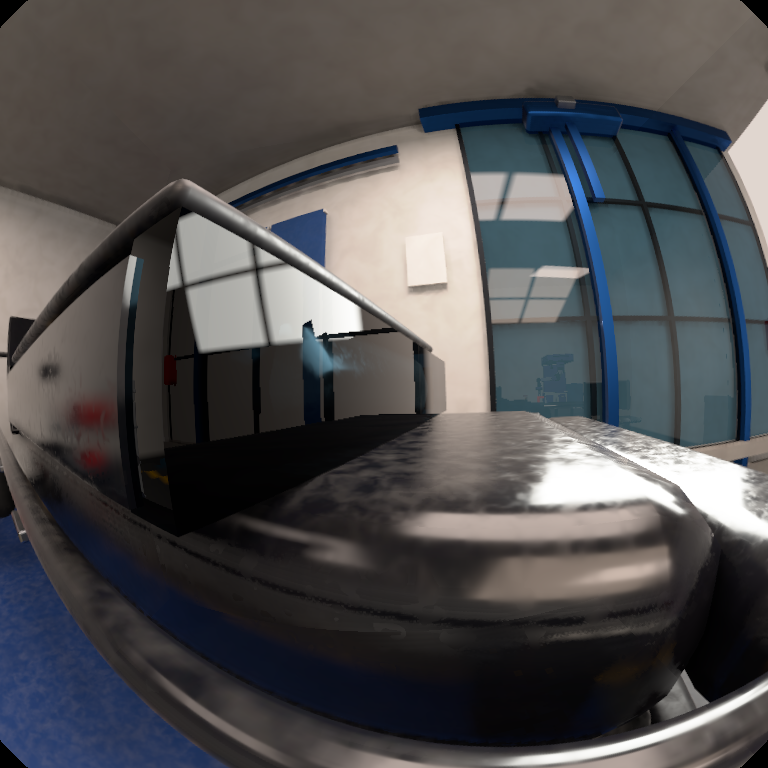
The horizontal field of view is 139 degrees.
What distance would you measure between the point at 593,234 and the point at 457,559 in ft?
9.522

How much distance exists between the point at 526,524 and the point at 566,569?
0.226 feet

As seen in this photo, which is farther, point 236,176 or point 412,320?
point 236,176

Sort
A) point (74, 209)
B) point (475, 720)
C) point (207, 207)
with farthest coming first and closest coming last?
point (74, 209) → point (207, 207) → point (475, 720)

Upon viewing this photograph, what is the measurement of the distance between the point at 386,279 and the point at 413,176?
3.937 ft

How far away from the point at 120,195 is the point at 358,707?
5.745m

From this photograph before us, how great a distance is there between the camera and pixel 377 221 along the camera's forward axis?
113.18 inches

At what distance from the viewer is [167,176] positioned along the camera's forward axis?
9.686ft

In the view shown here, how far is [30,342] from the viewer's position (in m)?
0.684

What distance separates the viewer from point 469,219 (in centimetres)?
258.9

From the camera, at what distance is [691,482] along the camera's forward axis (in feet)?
1.168

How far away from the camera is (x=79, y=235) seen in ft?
9.704

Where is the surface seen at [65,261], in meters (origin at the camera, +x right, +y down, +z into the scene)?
(-4.917, -1.891, 2.811)

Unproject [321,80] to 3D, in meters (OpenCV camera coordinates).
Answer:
(-0.609, -2.960, 2.021)

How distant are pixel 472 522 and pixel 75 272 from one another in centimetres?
82.1

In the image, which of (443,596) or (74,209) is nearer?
(443,596)

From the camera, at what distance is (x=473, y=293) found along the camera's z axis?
258.2 centimetres

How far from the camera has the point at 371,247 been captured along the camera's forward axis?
9.477 ft

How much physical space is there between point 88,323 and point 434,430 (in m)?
0.927

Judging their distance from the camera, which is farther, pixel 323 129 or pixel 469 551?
pixel 323 129

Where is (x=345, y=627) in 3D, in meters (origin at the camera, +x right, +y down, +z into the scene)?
(-0.041, 0.262, 0.268)

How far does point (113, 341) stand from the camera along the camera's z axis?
244mm

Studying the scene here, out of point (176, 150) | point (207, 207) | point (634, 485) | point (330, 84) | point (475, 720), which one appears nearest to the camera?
point (475, 720)
